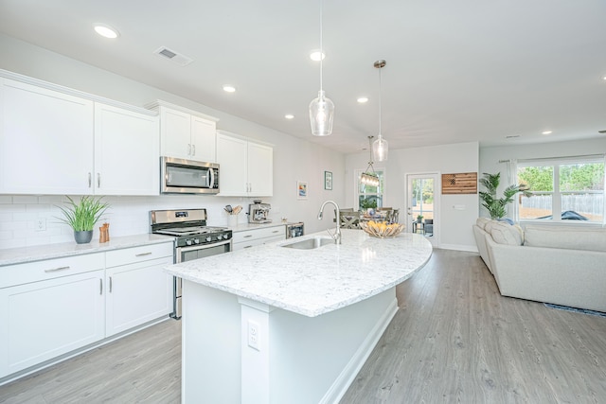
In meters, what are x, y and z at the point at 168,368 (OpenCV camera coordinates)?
(-1.03, 1.27, 2.08)

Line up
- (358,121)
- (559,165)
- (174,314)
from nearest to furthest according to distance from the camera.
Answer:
1. (174,314)
2. (358,121)
3. (559,165)

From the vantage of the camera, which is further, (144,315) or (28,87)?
(144,315)

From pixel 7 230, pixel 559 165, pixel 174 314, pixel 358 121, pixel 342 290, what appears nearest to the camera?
pixel 342 290

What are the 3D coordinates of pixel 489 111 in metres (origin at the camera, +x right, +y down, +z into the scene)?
(2.85, -1.39, 4.18)

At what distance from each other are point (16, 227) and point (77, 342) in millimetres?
1094

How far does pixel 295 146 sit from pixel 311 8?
3.97 metres

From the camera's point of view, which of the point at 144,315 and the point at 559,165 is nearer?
the point at 144,315

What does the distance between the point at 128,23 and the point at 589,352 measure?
14.9 feet

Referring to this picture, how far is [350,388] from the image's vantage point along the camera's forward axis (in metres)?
1.86

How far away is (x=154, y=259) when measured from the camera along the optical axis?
271 centimetres

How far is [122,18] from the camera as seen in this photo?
203 centimetres

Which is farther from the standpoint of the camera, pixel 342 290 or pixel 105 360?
pixel 105 360

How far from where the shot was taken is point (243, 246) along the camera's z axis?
147 inches

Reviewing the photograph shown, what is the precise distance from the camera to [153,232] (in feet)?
10.4

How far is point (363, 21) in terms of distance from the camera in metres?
2.06

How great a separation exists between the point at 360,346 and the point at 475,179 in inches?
229

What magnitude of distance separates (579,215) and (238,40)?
8472 mm

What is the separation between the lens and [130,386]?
6.20ft

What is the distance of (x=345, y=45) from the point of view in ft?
7.83

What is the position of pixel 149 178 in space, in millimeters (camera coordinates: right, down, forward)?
(-1647, -253, 2918)

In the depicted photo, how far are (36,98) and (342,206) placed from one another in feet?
22.4

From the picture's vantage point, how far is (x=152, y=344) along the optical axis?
7.89 ft
